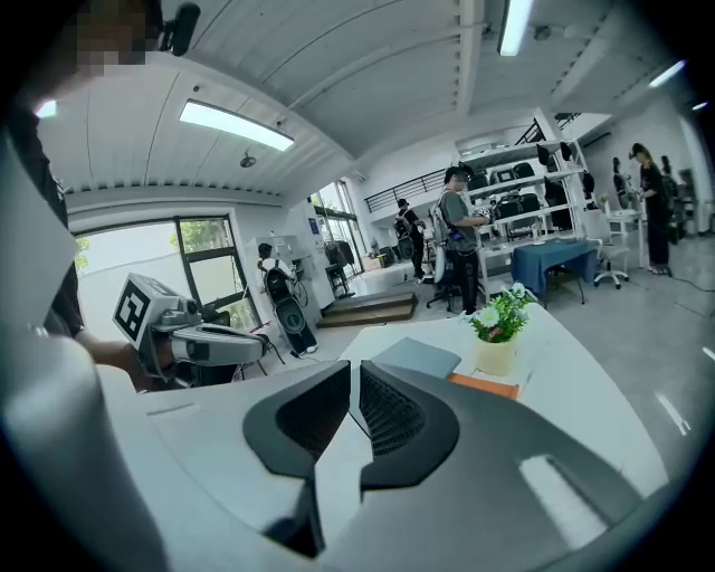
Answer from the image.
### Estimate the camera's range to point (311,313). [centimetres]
roughly 308.8 cm

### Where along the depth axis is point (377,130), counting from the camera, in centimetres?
roughly 211.9 cm

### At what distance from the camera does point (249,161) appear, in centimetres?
roughly 149.6 cm

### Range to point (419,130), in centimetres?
roughly 206.7 cm

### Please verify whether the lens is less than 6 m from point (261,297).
yes

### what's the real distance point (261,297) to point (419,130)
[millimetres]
roughly 3799 mm

